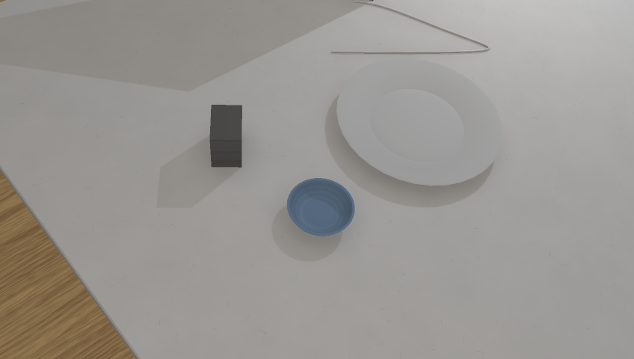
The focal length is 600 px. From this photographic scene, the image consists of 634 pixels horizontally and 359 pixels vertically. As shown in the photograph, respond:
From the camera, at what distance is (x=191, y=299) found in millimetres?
716

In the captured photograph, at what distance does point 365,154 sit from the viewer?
2.790ft

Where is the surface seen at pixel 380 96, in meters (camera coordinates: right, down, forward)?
(0.100, -0.130, 0.939)

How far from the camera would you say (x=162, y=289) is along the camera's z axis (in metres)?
0.720

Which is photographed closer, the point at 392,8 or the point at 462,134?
the point at 462,134

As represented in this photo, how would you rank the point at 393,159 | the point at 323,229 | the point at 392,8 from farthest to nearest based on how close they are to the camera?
the point at 392,8, the point at 393,159, the point at 323,229

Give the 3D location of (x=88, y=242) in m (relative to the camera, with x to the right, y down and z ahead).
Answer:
(-0.285, 0.079, 0.745)

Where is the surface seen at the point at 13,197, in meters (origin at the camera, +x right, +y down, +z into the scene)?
(-0.804, 0.048, 1.580)

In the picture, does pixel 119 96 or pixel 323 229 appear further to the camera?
pixel 119 96

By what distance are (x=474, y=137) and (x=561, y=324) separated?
0.298 meters

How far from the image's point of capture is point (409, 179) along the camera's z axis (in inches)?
32.73

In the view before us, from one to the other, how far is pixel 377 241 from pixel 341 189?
3.35 inches

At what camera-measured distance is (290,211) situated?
0.780 m

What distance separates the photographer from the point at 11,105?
0.856 meters

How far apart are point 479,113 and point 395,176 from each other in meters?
0.200

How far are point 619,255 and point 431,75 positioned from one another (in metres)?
0.385

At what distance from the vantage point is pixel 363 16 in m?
1.054

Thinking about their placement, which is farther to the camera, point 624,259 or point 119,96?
point 119,96

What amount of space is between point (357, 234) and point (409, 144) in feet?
0.581

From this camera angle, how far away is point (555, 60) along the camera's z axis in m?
1.040

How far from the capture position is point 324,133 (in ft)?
2.915

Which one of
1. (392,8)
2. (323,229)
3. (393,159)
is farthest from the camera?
(392,8)

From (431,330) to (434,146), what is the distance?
0.940ft
